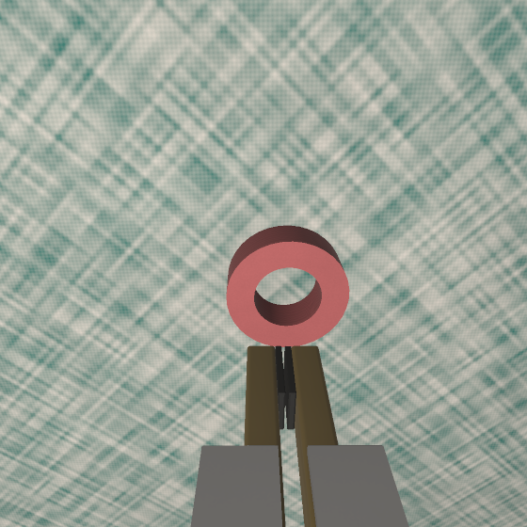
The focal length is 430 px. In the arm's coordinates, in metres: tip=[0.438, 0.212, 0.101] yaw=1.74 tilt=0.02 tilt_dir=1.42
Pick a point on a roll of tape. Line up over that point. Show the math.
Roll of tape: at (295, 315)
Where the gripper would land: (272, 276)
Gap right in the image ≈ 0.011 m
Gap up in the image ≈ -0.016 m
Image right, in the arm's axes = (cos(yaw), sin(yaw)) = (cos(1.74), sin(1.74)) = (-0.168, 0.986)
Image up, in the arm's axes = (-sin(yaw), cos(yaw)) = (-0.986, -0.168)
Move = gap right · image right + gap up · image up = 0.011 · (-0.168, 0.986) + (-0.016) · (-0.986, -0.168) = (0.014, 0.014) m
Goal = tip + move = (0.438, 0.212) + (0.014, 0.014) = (0.452, 0.226) m
Length of the move = √(0.014² + 0.014²) = 0.01980 m
Lined up before the move (within 0.02 m)? 0.01980 < 0.02, so yes
